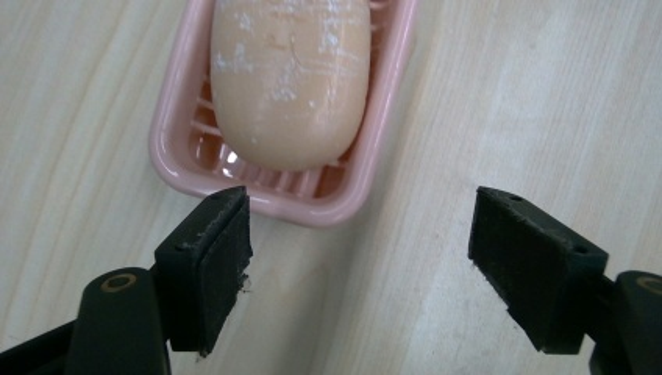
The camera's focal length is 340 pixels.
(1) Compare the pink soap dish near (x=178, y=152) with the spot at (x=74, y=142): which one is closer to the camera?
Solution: the pink soap dish near (x=178, y=152)
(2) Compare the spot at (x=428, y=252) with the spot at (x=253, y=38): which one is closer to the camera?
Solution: the spot at (x=253, y=38)
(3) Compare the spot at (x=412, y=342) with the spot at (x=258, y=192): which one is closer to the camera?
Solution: the spot at (x=258, y=192)
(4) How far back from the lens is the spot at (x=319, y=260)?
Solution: 15.4 cm
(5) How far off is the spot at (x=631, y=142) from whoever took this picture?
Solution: 15.2 cm
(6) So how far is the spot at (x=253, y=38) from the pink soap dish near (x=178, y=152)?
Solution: 5.3 cm
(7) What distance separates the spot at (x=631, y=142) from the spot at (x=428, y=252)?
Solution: 10.4 cm
